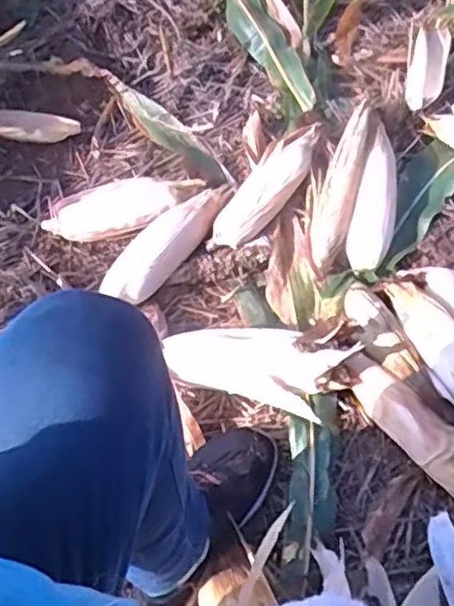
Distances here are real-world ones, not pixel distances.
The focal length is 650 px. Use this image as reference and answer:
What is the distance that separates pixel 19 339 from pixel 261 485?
1.559 feet

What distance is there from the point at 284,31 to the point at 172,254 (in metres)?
0.529

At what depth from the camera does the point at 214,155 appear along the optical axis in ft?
3.609

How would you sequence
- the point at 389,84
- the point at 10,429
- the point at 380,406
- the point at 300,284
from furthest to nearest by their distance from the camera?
the point at 389,84
the point at 300,284
the point at 380,406
the point at 10,429

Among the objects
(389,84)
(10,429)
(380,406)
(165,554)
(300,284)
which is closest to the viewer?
(10,429)

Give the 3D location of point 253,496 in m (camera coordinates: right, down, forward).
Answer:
(0.032, 0.235, 0.800)

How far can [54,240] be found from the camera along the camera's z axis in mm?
1037

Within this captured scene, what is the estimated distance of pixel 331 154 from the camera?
1.033m

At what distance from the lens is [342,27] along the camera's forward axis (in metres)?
1.233

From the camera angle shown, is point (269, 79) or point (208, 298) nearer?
point (208, 298)

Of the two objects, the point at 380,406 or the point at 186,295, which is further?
the point at 186,295

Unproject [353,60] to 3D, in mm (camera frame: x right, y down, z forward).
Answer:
(231, -445, 1197)

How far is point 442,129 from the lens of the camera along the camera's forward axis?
107.9 cm

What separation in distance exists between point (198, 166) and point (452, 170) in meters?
0.409

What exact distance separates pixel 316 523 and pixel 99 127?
796 mm

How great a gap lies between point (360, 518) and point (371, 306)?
0.904 ft

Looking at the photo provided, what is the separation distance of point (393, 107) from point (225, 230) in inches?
14.39

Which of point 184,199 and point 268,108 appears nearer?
point 184,199

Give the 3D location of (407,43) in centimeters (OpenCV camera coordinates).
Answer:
(33.3, -48.0, 120.9)

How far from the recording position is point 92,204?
1045mm

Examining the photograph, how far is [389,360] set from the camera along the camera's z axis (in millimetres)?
866

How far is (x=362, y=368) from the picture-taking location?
0.864 meters

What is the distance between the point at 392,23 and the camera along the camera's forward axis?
4.123 ft
